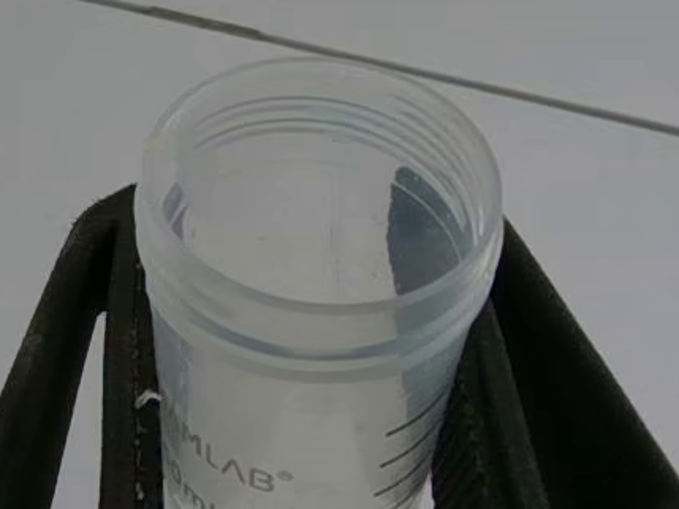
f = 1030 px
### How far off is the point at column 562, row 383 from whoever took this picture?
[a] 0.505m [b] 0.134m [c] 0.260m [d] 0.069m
[b]

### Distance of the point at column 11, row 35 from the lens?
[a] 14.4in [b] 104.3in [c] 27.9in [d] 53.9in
[a]

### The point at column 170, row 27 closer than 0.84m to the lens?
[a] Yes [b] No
[a]

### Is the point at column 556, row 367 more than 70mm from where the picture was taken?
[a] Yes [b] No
[a]

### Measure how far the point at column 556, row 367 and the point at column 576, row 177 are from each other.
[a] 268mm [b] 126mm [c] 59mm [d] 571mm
[a]

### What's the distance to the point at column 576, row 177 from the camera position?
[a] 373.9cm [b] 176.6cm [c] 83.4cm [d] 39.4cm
[d]

